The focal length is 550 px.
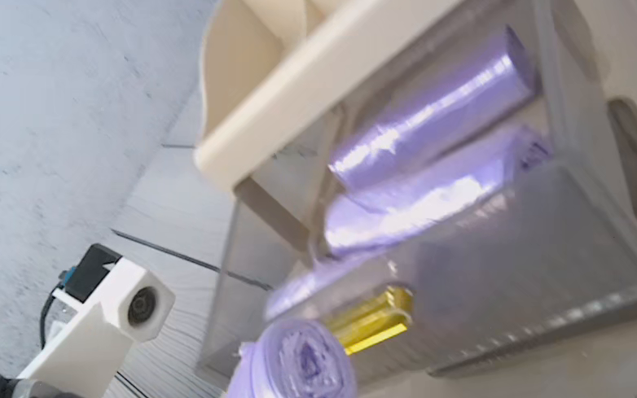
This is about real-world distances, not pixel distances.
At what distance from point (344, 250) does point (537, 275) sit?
0.304 feet

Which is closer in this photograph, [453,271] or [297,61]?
[453,271]

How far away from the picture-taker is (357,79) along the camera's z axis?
11.14 inches

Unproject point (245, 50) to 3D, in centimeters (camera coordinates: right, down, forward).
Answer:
(-5.3, -9.0, 39.7)

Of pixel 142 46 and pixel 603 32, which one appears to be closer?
pixel 603 32

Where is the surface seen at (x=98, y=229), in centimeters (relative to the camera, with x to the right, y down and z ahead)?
(-27.9, 3.7, 66.8)

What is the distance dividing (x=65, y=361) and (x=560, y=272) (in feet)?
0.67

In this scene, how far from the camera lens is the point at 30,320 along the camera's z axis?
612 millimetres

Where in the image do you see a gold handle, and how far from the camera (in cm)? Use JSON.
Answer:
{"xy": [368, 318], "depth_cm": 21.3}

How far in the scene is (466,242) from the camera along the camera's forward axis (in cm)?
19.2

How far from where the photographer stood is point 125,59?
0.71m

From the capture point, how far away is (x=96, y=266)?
0.26 m

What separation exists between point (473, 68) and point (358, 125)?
0.228 feet

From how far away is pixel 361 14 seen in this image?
0.27 meters

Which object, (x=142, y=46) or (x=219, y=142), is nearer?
(x=219, y=142)

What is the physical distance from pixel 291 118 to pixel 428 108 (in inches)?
2.72

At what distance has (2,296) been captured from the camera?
0.60 meters

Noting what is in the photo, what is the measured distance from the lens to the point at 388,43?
0.27m
